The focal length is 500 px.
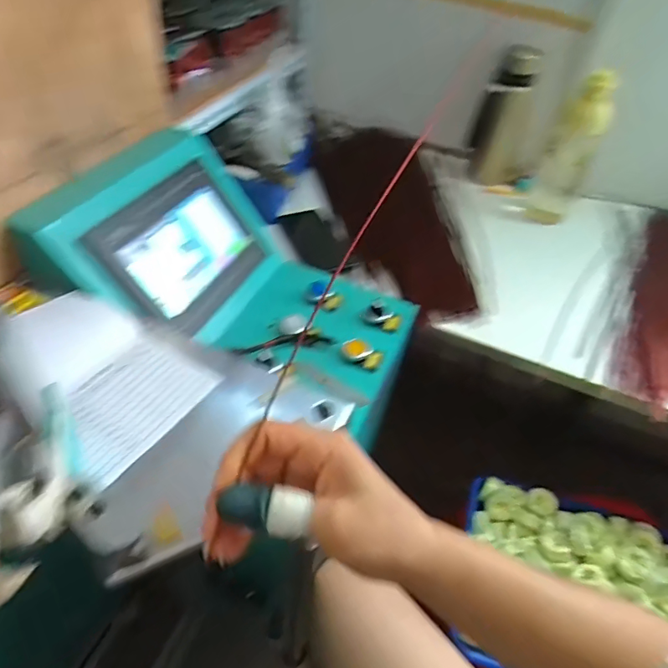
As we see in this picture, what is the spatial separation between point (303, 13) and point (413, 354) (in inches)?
31.38

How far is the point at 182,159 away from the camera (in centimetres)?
61.4

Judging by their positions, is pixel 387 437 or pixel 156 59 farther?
pixel 387 437

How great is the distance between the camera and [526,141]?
0.941 metres

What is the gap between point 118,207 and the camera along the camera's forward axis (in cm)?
54.0

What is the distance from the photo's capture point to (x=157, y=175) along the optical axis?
584 mm

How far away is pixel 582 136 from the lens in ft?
2.686

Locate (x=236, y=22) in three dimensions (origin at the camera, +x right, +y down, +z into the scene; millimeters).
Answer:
(-162, -516, 836)

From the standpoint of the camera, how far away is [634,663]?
30.3 cm

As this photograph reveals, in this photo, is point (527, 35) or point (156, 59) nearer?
point (156, 59)

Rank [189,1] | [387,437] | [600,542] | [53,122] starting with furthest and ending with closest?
[387,437]
[189,1]
[600,542]
[53,122]

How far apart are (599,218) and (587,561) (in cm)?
59.0

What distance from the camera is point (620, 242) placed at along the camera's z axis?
2.858 feet

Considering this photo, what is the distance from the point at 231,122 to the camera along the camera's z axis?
807mm

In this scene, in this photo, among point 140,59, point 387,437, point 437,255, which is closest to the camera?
point 140,59

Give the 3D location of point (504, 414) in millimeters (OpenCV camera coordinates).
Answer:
(424, 201, 1256)

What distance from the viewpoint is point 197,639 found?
40.24 inches

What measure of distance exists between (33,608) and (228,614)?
0.372 metres

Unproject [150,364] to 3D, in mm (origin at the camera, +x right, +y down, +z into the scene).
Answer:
(-161, 27, 442)

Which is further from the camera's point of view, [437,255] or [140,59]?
[437,255]

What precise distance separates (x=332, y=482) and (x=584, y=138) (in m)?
0.782

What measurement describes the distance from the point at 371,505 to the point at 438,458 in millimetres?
1126

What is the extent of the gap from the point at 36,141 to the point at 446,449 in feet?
3.726
